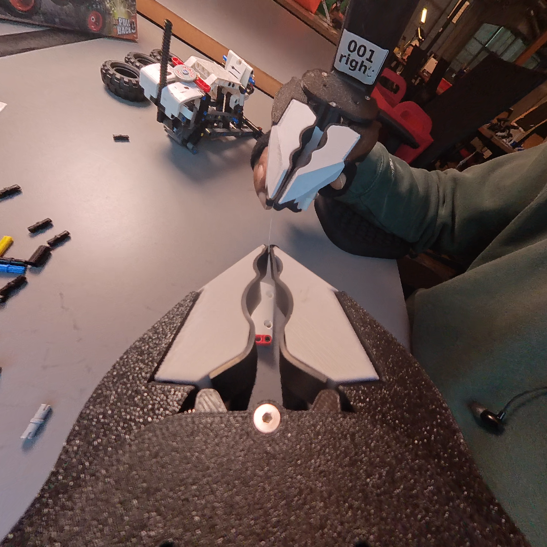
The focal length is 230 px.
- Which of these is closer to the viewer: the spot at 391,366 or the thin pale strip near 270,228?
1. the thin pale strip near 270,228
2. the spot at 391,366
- 2. the spot at 391,366
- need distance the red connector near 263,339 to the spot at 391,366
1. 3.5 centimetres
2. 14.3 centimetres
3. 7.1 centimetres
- 2. 14.3 centimetres
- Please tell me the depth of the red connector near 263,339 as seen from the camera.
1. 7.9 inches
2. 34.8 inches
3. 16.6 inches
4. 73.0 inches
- 1. 7.9 inches
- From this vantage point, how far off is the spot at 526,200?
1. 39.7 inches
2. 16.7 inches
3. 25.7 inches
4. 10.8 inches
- 4. 10.8 inches
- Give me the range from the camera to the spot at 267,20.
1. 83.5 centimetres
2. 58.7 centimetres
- 1. 83.5 centimetres
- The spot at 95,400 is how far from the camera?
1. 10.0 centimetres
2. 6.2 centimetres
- 2. 6.2 centimetres
